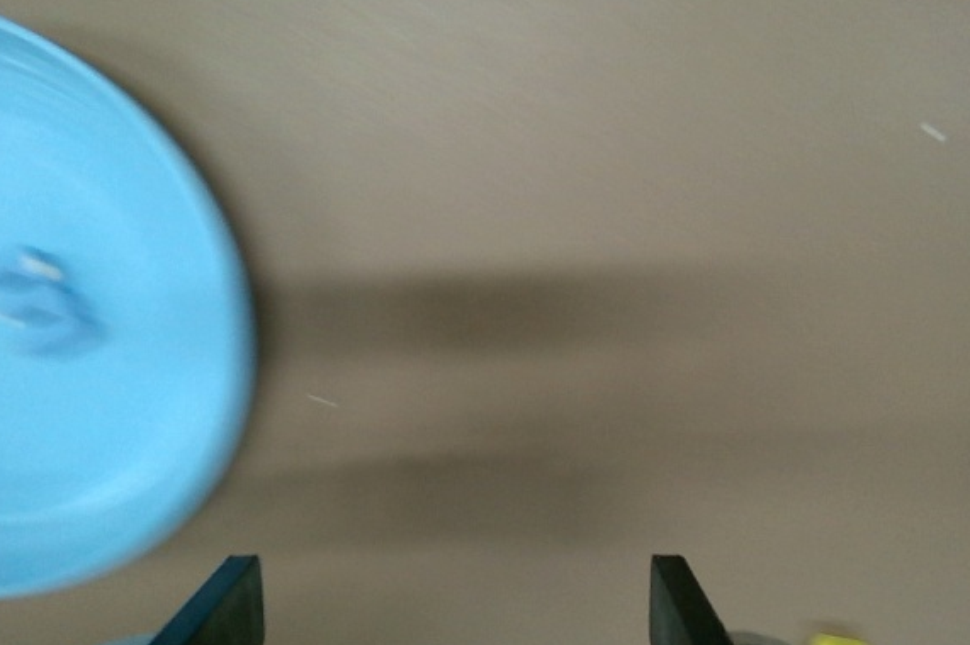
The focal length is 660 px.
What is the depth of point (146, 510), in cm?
23.2
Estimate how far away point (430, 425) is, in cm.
25.3
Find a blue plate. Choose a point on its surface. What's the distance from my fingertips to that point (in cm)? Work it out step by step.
Where the fingertips would meet: at (458, 570), depth ~ 16.4 cm
Blue plate: at (68, 367), depth ~ 23.3 cm
Forward = object depth - fingertip depth = 23.3 - 16.4 = 6.9 cm
Right of the fingertips ~ -14.3 cm
Down from the fingertips ~ -4.6 cm
Straight-line distance = sqrt(forward**2 + right**2 + down**2) = sqrt(6.9**2 + (-14.3)**2 + (-4.6)**2) = 16.5 cm
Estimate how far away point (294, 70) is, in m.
0.223
